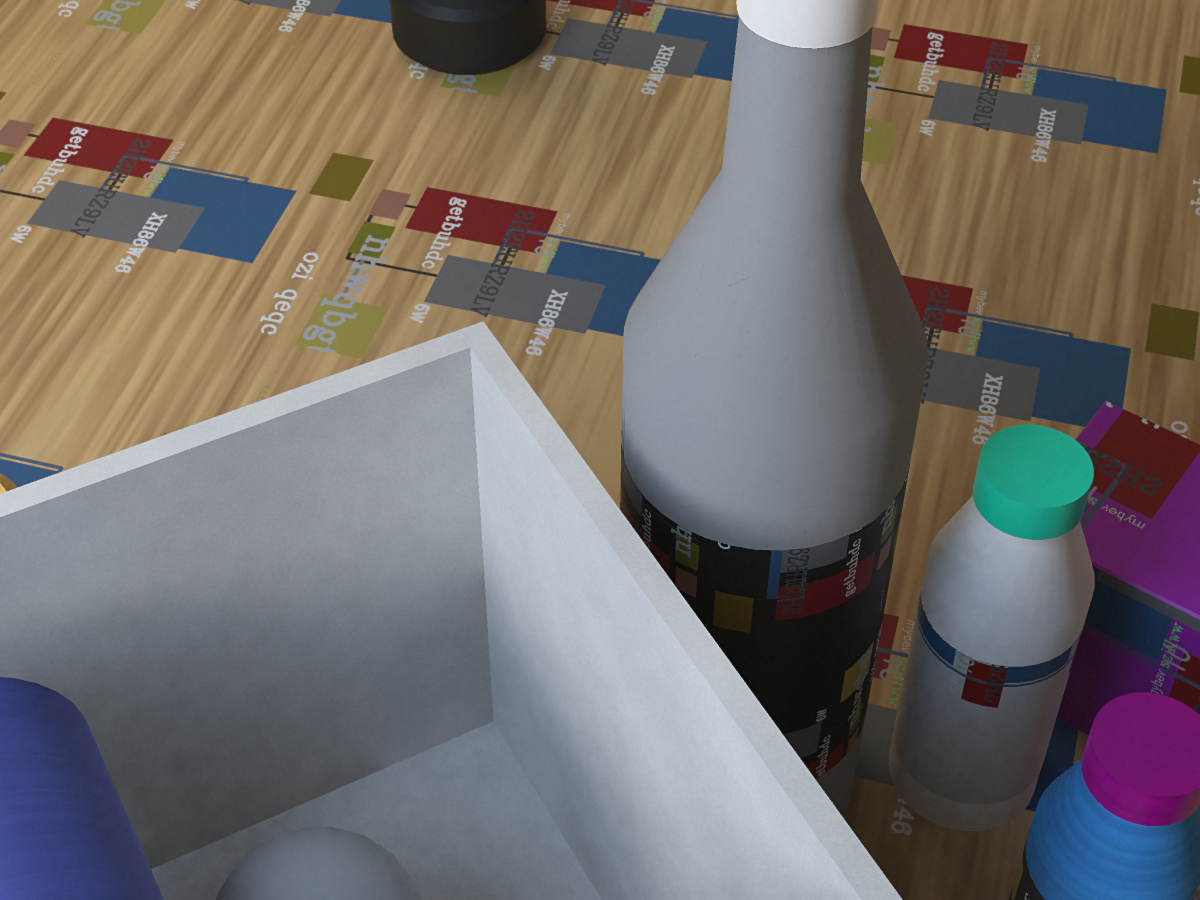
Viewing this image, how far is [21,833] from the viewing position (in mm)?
437

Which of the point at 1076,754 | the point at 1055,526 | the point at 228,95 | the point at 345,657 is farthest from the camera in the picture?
the point at 228,95

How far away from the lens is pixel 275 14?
0.905m

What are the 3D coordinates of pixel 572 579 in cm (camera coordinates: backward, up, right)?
(-49.8, -3.3, -0.7)

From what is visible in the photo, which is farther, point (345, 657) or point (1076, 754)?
point (1076, 754)

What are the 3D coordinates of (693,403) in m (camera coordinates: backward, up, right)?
(-0.463, 0.011, 0.022)

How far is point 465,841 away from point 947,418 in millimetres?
251

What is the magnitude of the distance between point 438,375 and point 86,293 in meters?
0.313

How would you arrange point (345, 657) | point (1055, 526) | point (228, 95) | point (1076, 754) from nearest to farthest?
point (1055, 526), point (345, 657), point (1076, 754), point (228, 95)

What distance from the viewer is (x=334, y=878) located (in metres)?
0.487

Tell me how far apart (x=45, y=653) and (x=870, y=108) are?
0.483 m

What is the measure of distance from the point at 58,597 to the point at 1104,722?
26.2cm

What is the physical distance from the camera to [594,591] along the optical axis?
48.5 cm

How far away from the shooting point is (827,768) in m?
0.571

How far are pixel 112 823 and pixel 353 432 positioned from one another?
0.116m

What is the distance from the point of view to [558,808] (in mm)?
593

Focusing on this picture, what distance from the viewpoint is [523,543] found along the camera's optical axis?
0.527 m

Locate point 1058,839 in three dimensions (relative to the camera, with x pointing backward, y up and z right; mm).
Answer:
(-488, -97, 115)

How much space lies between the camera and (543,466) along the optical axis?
487 mm

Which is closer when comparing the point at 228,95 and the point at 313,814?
the point at 313,814

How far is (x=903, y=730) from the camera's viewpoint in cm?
59.6

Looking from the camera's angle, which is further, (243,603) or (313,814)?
(313,814)
